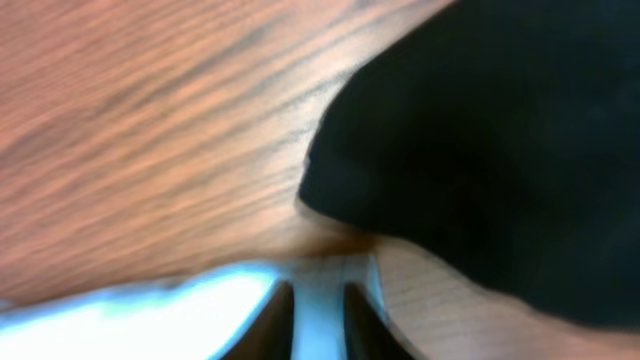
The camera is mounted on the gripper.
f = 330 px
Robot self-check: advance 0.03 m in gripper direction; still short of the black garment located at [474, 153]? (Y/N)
N
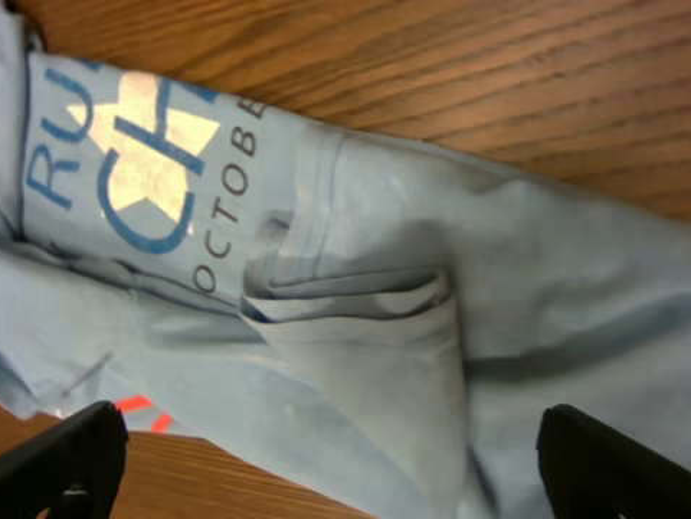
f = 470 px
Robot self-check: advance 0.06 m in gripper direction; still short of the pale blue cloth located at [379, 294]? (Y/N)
Y
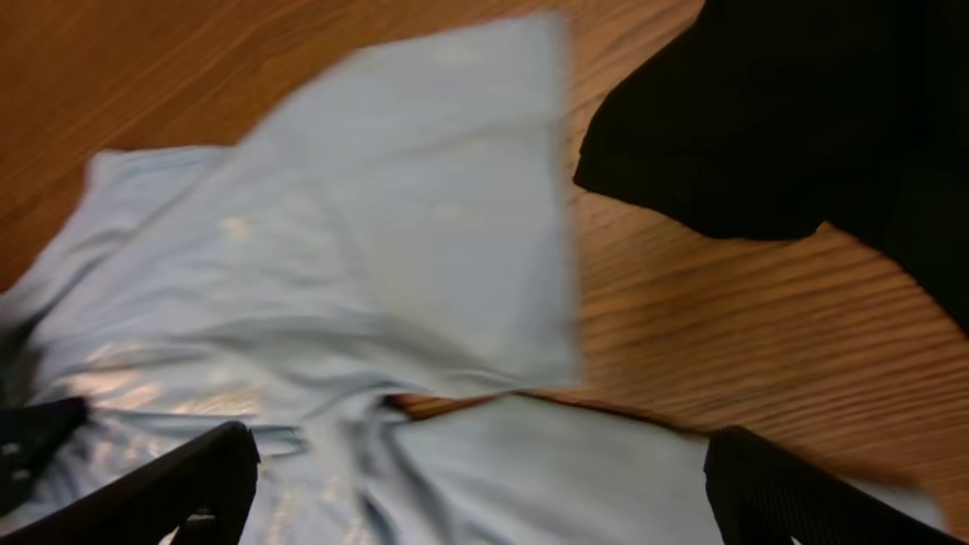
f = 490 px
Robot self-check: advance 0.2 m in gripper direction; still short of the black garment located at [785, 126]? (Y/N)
N
